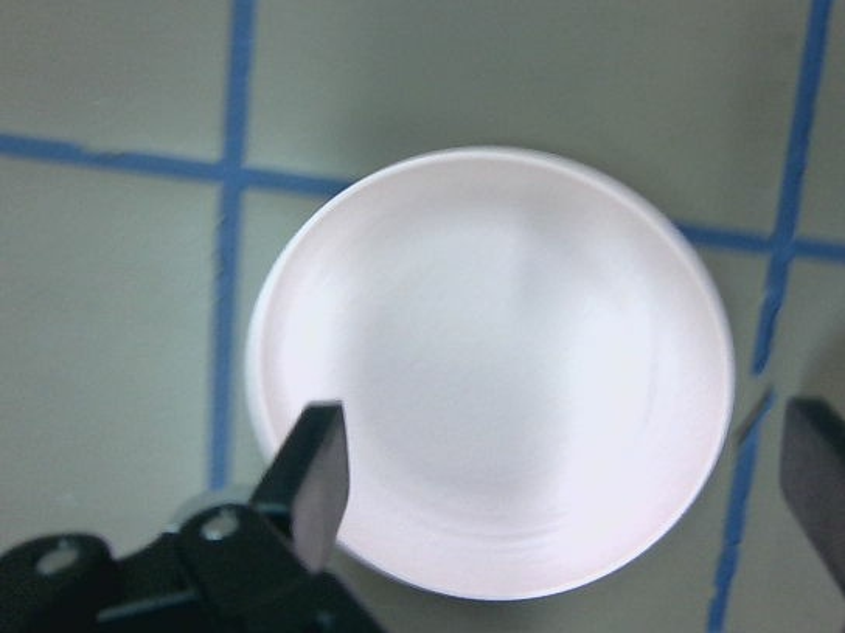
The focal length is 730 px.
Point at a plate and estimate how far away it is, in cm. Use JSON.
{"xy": [513, 326], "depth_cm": 36.3}
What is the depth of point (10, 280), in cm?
36.0
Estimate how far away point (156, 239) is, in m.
0.357
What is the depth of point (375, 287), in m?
0.354
